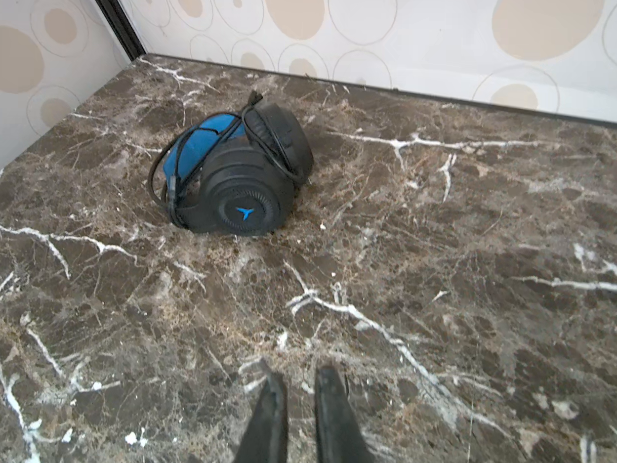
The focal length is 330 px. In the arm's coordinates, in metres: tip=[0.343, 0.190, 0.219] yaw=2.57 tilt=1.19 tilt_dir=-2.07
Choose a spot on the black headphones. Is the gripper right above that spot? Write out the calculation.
Black headphones: pixel (239, 180)
Going straight down, the gripper lands at: (350, 459)
Error right in the picture ≈ -0.079 m
Error up in the picture ≈ 0.198 m
Picture right, in the arm's axes = (cos(yaw), sin(yaw)) = (cos(2.57), sin(2.57)) = (-0.841, 0.541)
Picture up, in the arm's axes = (-sin(yaw), cos(yaw)) = (-0.541, -0.841)
Move = error right * picture right + error up * picture up = -0.079 * (-0.841, 0.541) + 0.198 * (-0.541, -0.841) = (-0.041, -0.209) m
Target = tip + move = (0.343, 0.190) + (-0.041, -0.209) = (0.302, -0.019) m
Distance to move = sqrt((-0.041)^2 + (-0.209)^2) = 0.213 m
Lined up (within 0.02 m)? 0.213 >= 0.02, so no
